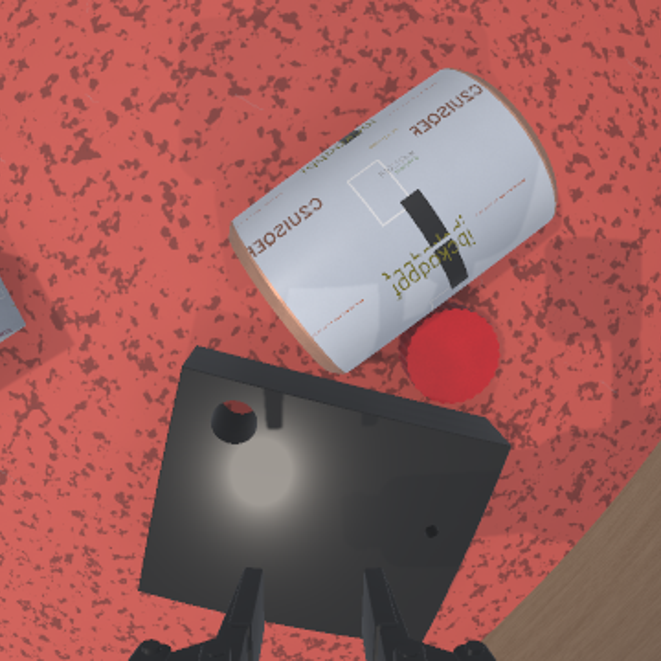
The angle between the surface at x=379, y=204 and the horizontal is 17 deg.
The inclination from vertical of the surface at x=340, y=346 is 55 deg.
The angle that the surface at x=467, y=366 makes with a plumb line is 90 deg.
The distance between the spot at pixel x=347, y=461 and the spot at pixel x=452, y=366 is 6 centimetres.
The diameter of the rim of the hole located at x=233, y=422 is 2 centimetres.
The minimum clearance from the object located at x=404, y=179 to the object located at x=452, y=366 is 1 centimetre.
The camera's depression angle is 78 deg.
